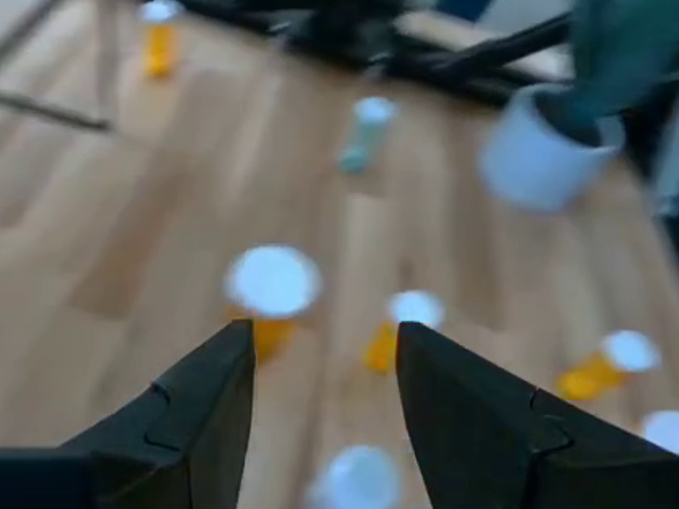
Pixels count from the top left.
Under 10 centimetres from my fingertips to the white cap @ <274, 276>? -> No.
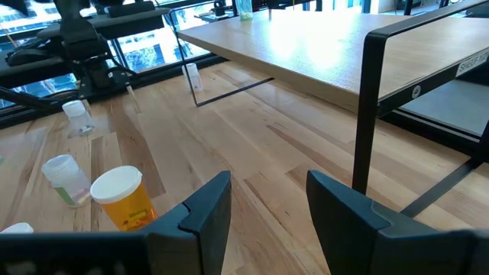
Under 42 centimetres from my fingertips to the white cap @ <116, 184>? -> Yes.
